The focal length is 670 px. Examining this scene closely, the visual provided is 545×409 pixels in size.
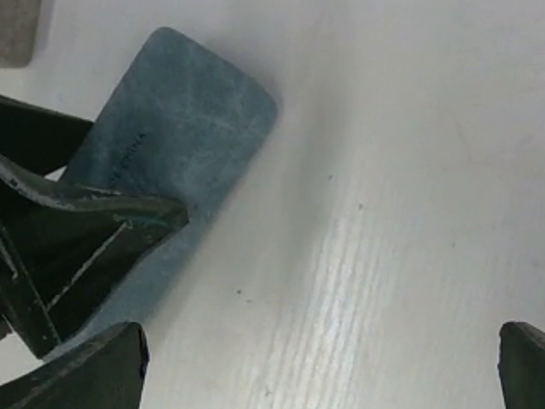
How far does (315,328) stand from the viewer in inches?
12.12

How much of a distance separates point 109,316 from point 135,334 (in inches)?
7.85

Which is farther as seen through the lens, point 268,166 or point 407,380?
point 268,166

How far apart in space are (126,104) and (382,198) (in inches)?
4.91

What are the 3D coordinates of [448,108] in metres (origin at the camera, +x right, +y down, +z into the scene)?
(0.079, -0.043, 0.295)

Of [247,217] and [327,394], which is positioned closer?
[327,394]

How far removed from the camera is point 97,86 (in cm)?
37.2

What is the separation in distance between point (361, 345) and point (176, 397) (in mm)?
101

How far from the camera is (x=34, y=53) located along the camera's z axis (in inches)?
15.44

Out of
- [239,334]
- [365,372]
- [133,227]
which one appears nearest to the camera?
[133,227]

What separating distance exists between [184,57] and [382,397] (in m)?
0.179

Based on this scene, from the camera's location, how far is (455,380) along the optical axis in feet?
0.918

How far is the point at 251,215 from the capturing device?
328 mm

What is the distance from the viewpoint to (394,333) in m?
0.293

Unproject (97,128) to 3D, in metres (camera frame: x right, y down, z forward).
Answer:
(-0.080, -0.034, 0.318)

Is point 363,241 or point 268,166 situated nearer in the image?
point 363,241

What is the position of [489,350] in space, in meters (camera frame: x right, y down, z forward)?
(0.094, 0.063, 0.276)

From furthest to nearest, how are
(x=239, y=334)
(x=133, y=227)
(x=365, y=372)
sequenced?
(x=239, y=334), (x=365, y=372), (x=133, y=227)

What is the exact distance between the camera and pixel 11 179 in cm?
21.1

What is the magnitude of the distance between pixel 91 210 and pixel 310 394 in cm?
13.3

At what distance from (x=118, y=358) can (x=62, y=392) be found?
0.089 ft

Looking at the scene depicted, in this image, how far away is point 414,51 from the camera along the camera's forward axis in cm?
30.4

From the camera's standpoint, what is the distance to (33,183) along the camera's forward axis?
0.224 metres
